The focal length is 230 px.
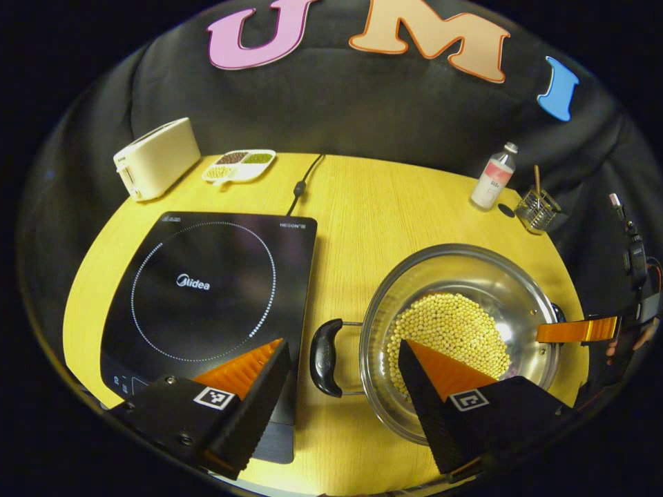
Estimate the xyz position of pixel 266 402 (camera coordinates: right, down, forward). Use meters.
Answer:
(-0.036, 0.091, 0.086)

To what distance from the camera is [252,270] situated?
0.772 feet

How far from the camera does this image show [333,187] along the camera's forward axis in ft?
1.420

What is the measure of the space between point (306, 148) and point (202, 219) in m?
0.348

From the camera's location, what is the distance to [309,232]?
27.9cm

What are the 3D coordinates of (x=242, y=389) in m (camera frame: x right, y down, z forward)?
(-0.045, 0.077, 0.080)

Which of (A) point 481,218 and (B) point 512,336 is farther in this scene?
(A) point 481,218

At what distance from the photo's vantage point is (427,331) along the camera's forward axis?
213 millimetres

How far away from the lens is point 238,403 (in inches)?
2.61

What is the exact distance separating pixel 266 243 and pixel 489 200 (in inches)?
17.95

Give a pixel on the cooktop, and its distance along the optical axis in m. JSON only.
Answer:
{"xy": [207, 283], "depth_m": 0.219}

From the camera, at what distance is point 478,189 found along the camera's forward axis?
15.39 inches

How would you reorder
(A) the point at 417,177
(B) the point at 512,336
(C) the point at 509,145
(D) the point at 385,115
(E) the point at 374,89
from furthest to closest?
(A) the point at 417,177 → (D) the point at 385,115 → (E) the point at 374,89 → (C) the point at 509,145 → (B) the point at 512,336

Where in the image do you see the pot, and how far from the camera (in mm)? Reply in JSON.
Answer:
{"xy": [456, 331], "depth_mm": 211}

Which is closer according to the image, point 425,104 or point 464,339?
point 464,339

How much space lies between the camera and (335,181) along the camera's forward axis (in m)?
0.448

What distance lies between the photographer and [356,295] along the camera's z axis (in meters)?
0.274

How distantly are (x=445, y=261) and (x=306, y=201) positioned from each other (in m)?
0.272

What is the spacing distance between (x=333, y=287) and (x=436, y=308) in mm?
132
